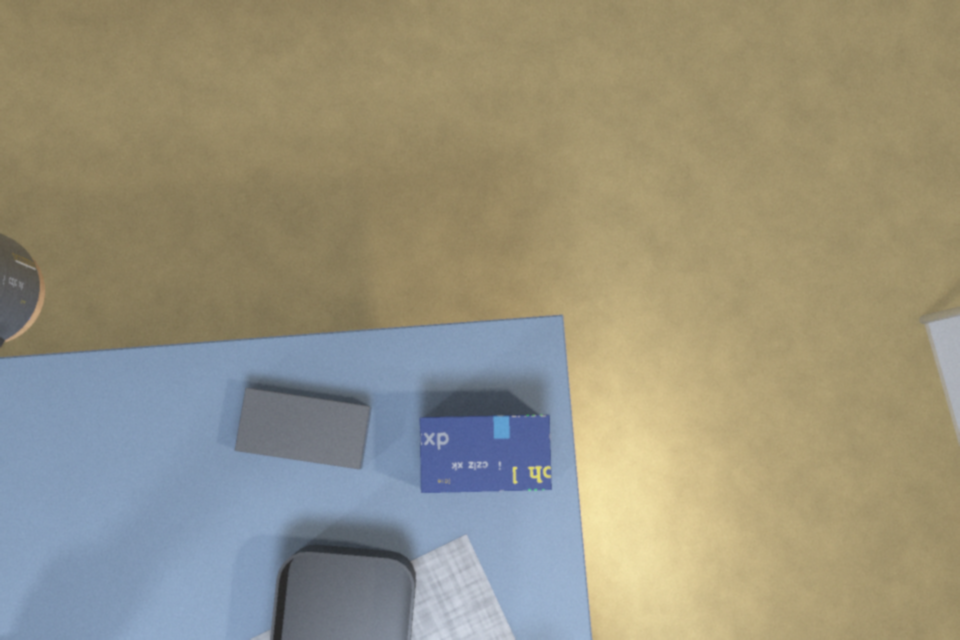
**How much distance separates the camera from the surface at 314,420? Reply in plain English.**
By my estimate, the surface at 314,420 is 0.95 m from the camera.

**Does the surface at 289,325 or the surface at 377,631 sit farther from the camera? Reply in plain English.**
Comparing how far the surface at 289,325 and the surface at 377,631 are from the camera, the farther is the surface at 289,325.

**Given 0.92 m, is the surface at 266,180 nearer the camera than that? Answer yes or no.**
no

